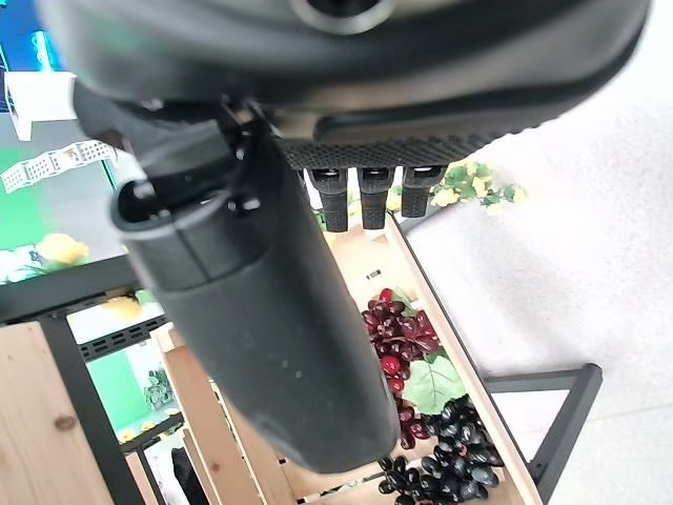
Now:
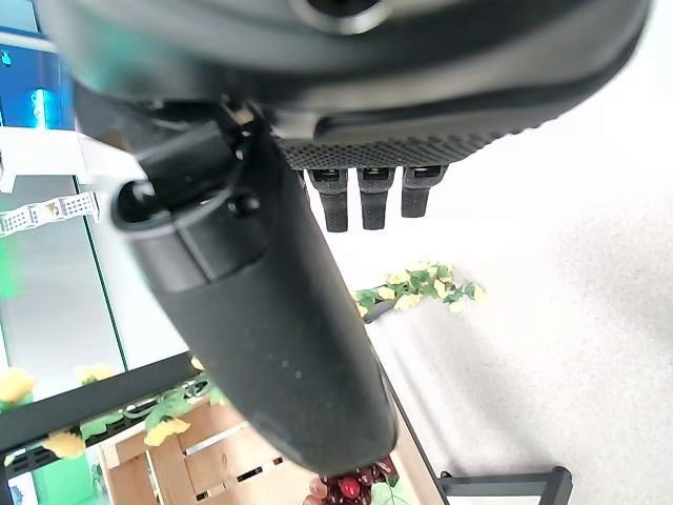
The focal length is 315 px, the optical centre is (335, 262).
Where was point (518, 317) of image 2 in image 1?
[560, 216]
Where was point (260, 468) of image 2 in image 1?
hidden
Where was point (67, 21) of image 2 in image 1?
on the gripper
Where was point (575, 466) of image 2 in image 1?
[607, 362]
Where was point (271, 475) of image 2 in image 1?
hidden
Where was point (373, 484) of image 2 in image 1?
[411, 363]
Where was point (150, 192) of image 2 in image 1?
on the gripper
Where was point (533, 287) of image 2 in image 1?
[580, 182]
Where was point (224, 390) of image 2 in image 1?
on the gripper
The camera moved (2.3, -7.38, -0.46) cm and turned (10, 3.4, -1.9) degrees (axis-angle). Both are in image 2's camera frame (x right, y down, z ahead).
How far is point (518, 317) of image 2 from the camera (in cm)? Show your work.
Match in image 1: (560, 216)
Lens distortion: small
With the camera's turn undone = (560, 216) rotated by (-10, -3.4, 1.9) degrees = (532, 279)
Parallax in y = 279 - 317 = -38 px
Pixels from centre = 279 - 262 = 17 px
Depth = (focal length · move down - pixels from centre · move ahead) / parallax = (315 · (-7.38) - 17 · (-0.46)) / (-38) = (-2324.7 - (-7.82)) / (-38) = -2316.88 / (-38) = 61.0 cm
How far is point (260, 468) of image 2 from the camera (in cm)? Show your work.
Match in image 1: hidden, so can't triangulate
Depth ≈ 51.1 cm
